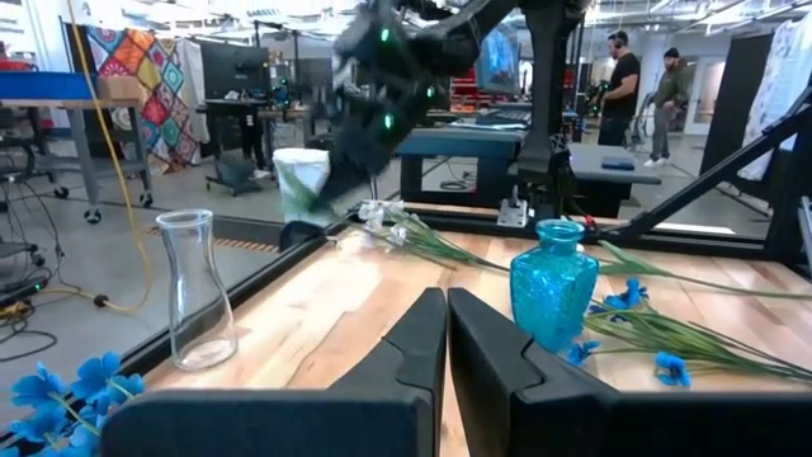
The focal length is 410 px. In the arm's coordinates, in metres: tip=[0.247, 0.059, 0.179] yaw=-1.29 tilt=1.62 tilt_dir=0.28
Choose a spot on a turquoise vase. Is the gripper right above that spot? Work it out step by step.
Turquoise vase: pixel (553, 273)
Where the gripper would land: below the image
Error right in the image ≈ 0.126 m
Error up in the image ≈ 0.262 m
Image right, in the arm's axes = (cos(yaw), sin(yaw)) = (cos(-1.29), sin(-1.29)) = (0.277, -0.961)
Image up, in the arm's axes = (-sin(yaw), cos(yaw)) = (0.961, 0.277)
Move = error right · image right + error up · image up = 0.126 · (0.277, -0.961) + 0.262 · (0.961, 0.277) = (0.287, -0.049) m
Target = tip + move = (0.247, 0.059) + (0.287, -0.049) = (0.534, 0.010) m
Length of the move = √(0.287² + (-0.049)²) = 0.291 m
Lined up (within 0.02 m)? 0.291 ≥ 0.02, so no
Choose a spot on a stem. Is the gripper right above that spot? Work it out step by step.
Stem: pixel (60, 400)
Where the gripper would land: below the image
Error right in the image ≈ -0.244 m
Error up in the image ≈ 0.126 m
Image right, in the arm's axes = (cos(yaw), sin(yaw)) = (cos(-1.29), sin(-1.29)) = (0.277, -0.961)
Image up, in the arm's axes = (-sin(yaw), cos(yaw)) = (0.961, 0.277)
Move = error right · image right + error up · image up = -0.244 · (0.277, -0.961) + 0.126 · (0.961, 0.277) = (0.053, 0.269) m
Target = tip + move = (0.247, 0.059) + (0.053, 0.269) = (0.300, 0.328) m
Length of the move = √(0.053² + 0.269²) = 0.274 m
Lined up (within 0.02 m)? 0.274 ≥ 0.02, so no
